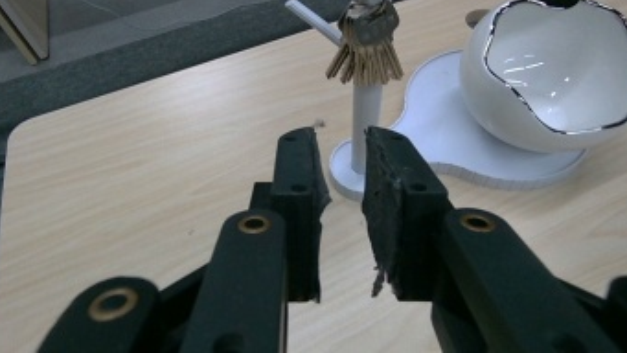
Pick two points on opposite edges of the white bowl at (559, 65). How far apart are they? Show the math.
True size ≈ 13.4 cm
Edge pixels: (523, 147), (590, 0)
Apparent size = √((590 − 523)² + (147 − 0)²) = 162 px
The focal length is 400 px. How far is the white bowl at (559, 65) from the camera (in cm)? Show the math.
Depth = focal length × true size / apparent size = 400 × 13.4 / 162 = 33.1 cm
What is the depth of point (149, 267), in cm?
31.4
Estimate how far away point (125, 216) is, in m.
0.345
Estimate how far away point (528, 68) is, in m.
0.364
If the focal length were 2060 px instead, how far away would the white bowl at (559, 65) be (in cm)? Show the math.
Depth = focal length × true size / apparent size = 2060 × 13.4 / 162 = 170.4 cm
